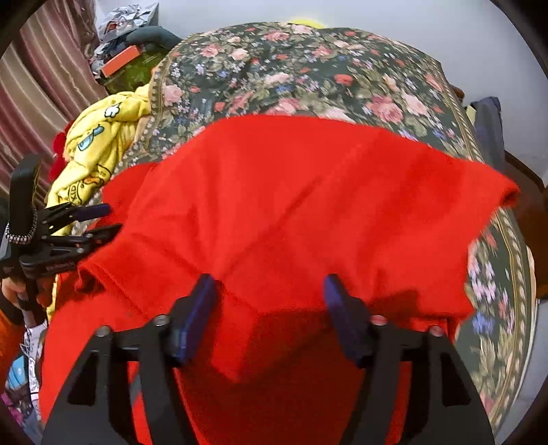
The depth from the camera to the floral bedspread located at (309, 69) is 28 centimetres.
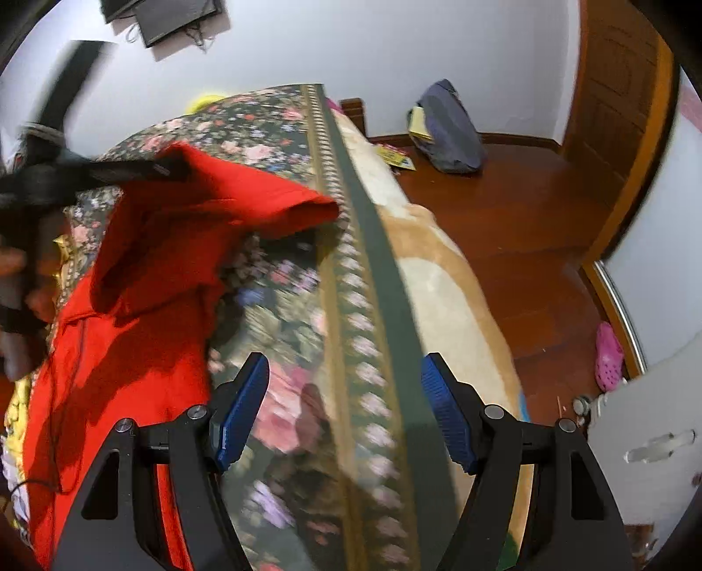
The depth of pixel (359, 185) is 32 centimetres.
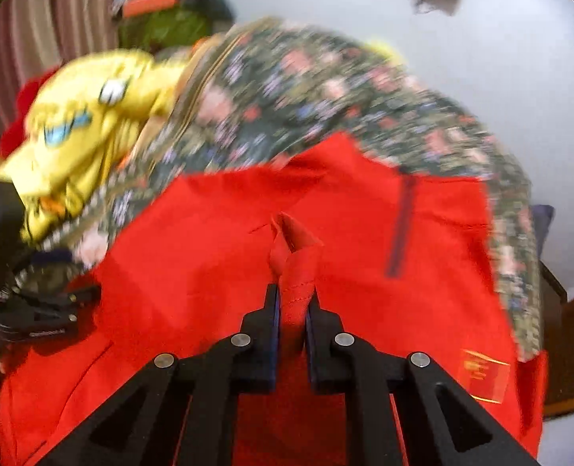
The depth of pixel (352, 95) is 33 centimetres.
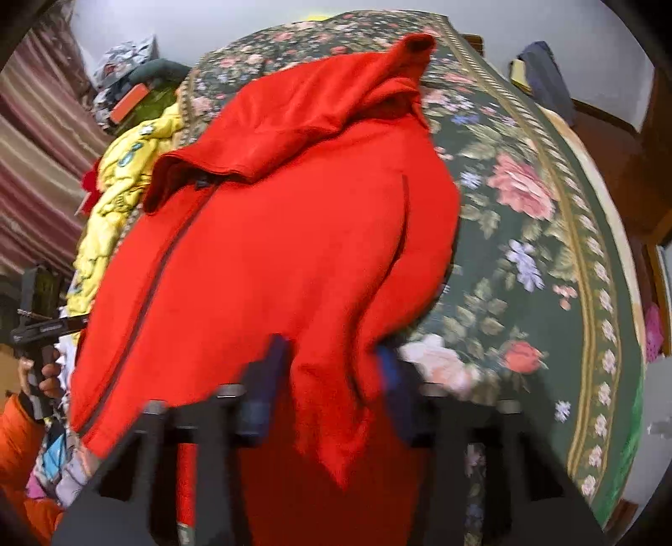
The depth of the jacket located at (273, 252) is 14 centimetres.
